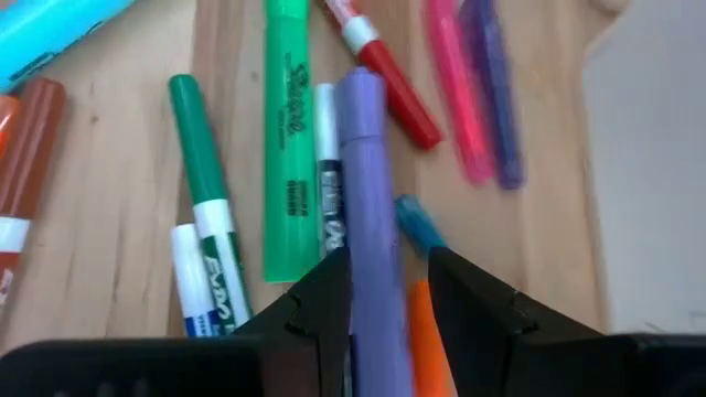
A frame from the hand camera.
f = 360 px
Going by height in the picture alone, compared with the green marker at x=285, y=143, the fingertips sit lower.
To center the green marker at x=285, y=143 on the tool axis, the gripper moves 1.4 inches left and 1.2 inches up.
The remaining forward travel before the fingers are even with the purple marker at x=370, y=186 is 0.8 inches.
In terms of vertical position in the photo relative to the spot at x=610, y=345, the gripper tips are further up.
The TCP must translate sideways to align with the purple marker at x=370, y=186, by 0.3 inches left.
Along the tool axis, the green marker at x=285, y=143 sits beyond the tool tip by 0.9 inches.
